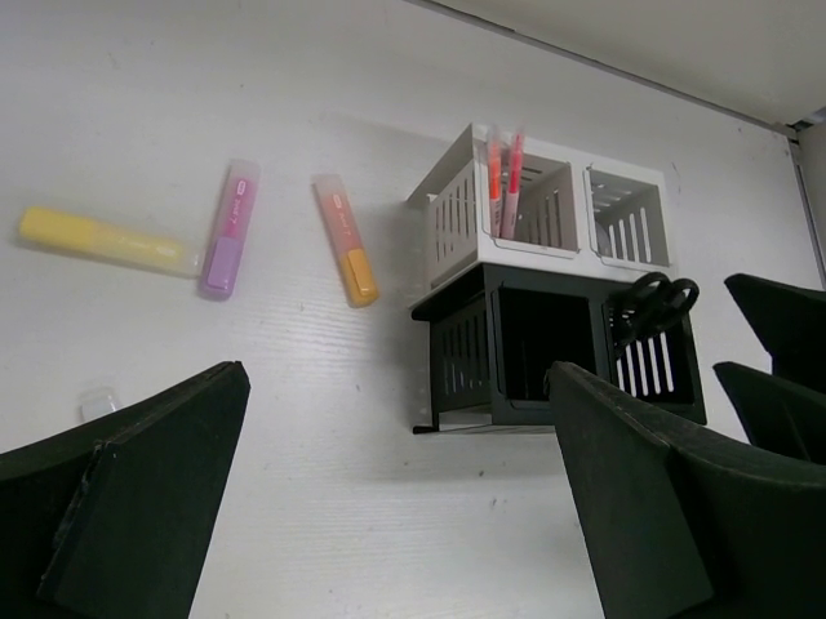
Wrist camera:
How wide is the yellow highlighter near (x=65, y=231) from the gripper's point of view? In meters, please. 0.024 m
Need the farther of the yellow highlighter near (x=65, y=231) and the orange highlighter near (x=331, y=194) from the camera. the orange highlighter
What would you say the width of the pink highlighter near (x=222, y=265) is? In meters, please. 0.023 m
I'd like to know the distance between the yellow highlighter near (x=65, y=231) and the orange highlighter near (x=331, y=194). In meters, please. 0.198 m
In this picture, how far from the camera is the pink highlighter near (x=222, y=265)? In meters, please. 0.381 m
